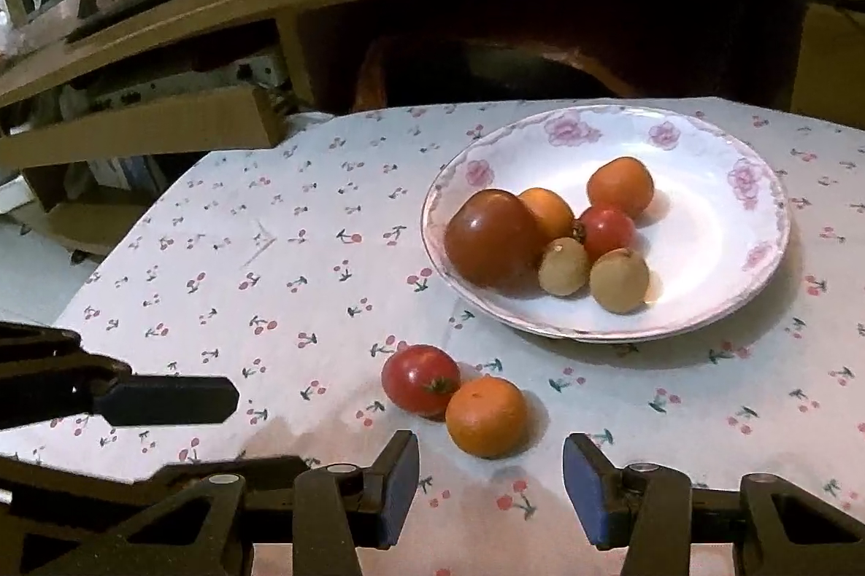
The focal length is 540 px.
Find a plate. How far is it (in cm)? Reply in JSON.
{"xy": [724, 297], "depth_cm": 22.0}
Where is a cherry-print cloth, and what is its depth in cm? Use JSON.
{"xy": [819, 421], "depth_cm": 19.4}
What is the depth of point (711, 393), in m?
0.214
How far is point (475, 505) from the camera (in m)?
0.199
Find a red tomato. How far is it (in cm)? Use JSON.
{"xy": [420, 380], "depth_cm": 21.3}
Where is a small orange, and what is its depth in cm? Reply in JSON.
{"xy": [485, 415], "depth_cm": 20.1}
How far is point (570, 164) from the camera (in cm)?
31.9
